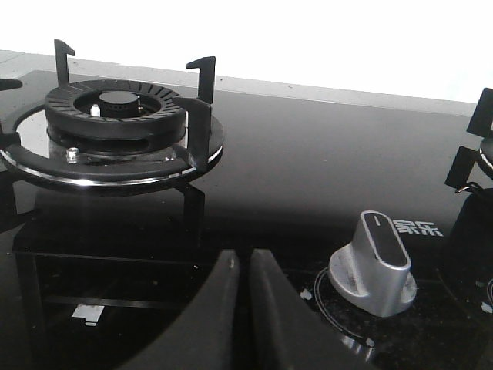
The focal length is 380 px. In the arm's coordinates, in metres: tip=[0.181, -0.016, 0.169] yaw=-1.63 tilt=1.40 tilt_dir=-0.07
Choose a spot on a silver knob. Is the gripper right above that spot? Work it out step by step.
Silver knob: at (368, 270)
Where the gripper would land: below the image
Error right in the image ≈ 0.061 m
Error up in the image ≈ 0.043 m
Image right, in the arm's axes = (cos(yaw), sin(yaw)) = (cos(-1.63), sin(-1.63)) = (-0.059, -0.998)
Image up, in the arm's axes = (-sin(yaw), cos(yaw)) = (0.998, -0.059)
Move = error right × image right + error up × image up = 0.061 × (-0.059, -0.998) + 0.043 × (0.998, -0.059) = (0.039, -0.063) m
Goal = tip + move = (0.181, -0.016) + (0.039, -0.063) = (0.220, -0.079) m
Distance to move = √(0.039² + (-0.063)²) = 0.074 m
Lined up (within 0.02 m)? 0.074 ≥ 0.02, so no
